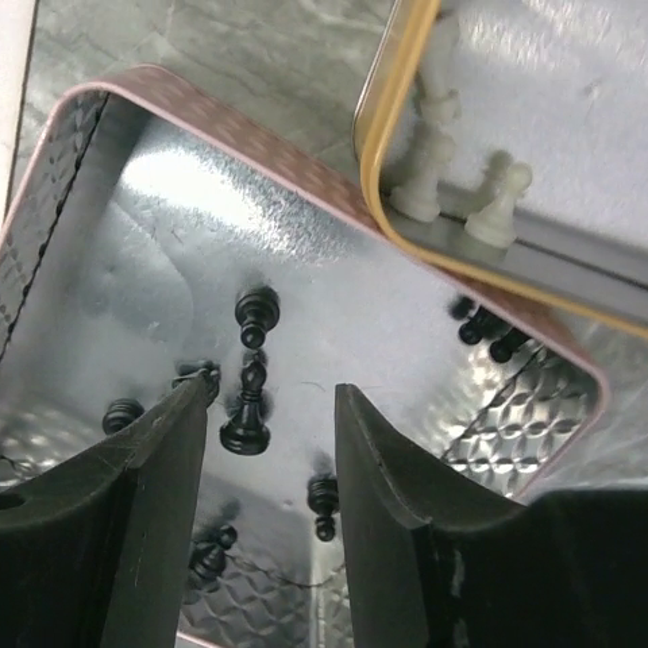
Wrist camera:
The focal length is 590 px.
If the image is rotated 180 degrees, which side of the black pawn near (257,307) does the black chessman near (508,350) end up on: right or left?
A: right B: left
B

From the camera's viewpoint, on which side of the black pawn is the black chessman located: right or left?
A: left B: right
B

